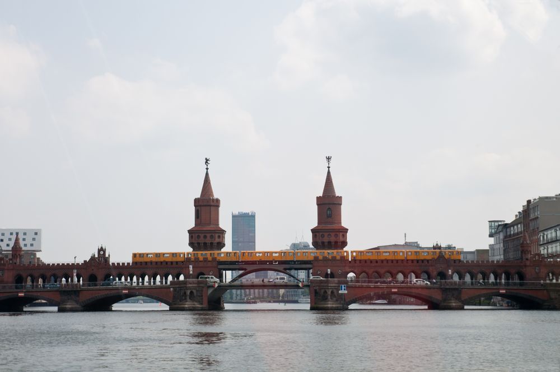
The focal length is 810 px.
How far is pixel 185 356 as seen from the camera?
6731 cm

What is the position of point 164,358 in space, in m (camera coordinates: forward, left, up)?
(65.75, 9.35, -13.97)

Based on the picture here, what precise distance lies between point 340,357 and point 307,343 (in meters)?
11.5

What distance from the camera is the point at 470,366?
6078cm

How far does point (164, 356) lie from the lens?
6769 centimetres

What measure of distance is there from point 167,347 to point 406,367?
80.4 feet

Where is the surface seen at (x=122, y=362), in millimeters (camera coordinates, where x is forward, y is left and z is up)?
(63750, 12356, -13804)

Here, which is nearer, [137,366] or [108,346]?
[137,366]

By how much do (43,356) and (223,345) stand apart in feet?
53.5

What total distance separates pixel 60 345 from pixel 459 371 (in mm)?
38706

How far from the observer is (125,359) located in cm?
6525

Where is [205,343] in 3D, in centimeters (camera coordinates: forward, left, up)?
(7744, 712, -1501)

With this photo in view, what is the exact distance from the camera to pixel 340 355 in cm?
6825

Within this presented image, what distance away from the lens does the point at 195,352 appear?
70.0 m

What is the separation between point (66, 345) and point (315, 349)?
78.3 feet

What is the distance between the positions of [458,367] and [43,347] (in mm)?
38623

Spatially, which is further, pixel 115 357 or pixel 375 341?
pixel 375 341

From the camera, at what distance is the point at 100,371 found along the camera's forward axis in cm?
5822

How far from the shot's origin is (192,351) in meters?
70.4

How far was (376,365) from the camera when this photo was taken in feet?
202
